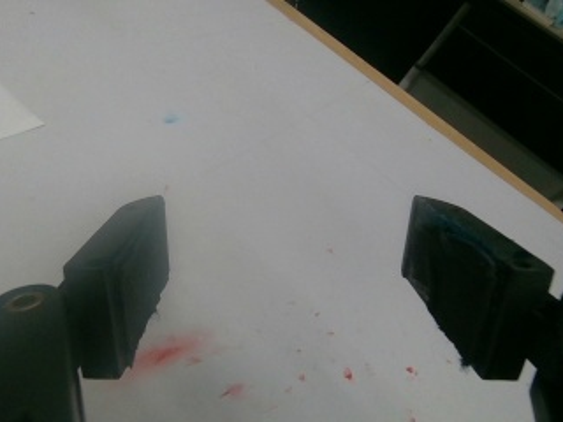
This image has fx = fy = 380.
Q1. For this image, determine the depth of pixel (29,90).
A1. About 8.0 in.

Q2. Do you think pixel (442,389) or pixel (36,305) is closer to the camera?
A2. Pixel (36,305) is nearer.

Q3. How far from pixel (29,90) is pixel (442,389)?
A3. I get 10.8 in.

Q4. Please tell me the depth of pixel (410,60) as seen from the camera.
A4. 64.7 in from the camera.

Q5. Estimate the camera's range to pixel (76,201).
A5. Roughly 6.8 in.

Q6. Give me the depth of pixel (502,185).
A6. The camera is 15.7 in from pixel (502,185).

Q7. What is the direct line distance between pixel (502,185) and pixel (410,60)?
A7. Around 56.0 in, point to point.

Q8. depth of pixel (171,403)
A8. Estimated at 5.5 in.

